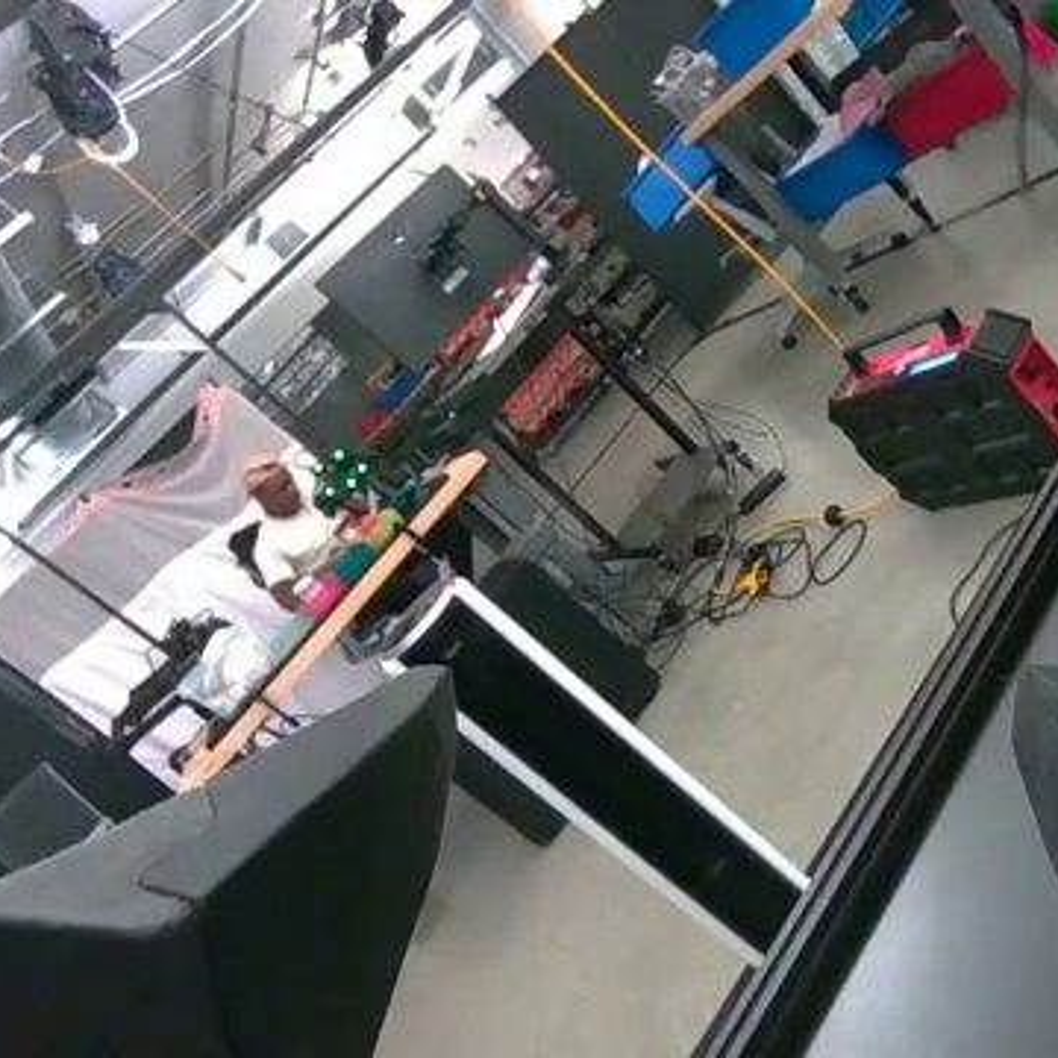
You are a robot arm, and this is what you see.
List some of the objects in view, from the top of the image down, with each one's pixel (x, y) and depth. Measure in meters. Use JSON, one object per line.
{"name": "wooden table", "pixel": [745, 86], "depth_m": 3.139}
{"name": "black monitor", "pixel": [442, 254], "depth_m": 3.118}
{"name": "wooden table", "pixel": [462, 474], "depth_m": 2.795}

